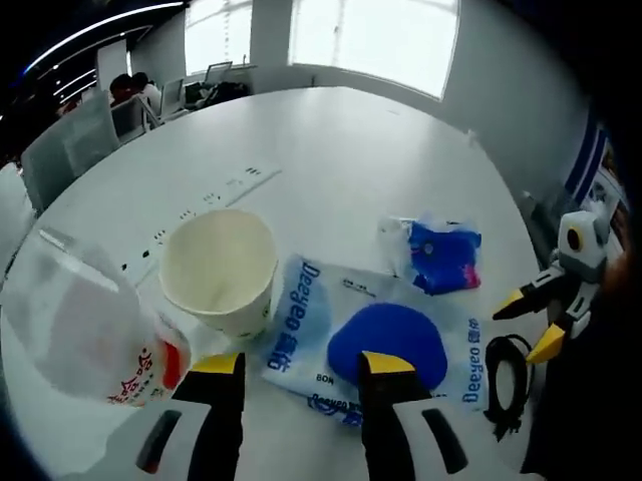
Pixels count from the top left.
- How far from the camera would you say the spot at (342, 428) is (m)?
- Roughly 0.124 m.
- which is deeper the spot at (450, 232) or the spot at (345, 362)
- The spot at (450, 232) sits farther back.
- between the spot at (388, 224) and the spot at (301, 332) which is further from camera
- It would be the spot at (388, 224).
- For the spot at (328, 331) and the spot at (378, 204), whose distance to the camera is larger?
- The spot at (378, 204) is the farther one.
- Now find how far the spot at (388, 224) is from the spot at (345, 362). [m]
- approx 0.177 m
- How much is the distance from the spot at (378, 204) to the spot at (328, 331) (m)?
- Roughly 0.193 m.
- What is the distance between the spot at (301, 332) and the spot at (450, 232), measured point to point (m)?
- ~0.194 m
